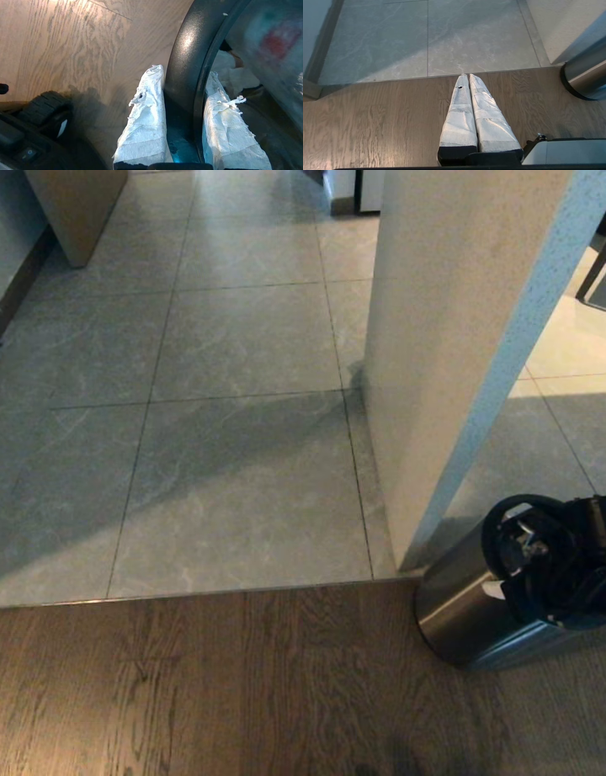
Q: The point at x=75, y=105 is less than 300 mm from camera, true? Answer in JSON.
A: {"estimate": false}
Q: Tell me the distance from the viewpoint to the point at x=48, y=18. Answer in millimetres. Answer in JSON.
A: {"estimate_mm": 509}
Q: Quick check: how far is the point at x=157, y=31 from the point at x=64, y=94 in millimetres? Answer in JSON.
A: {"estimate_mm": 317}
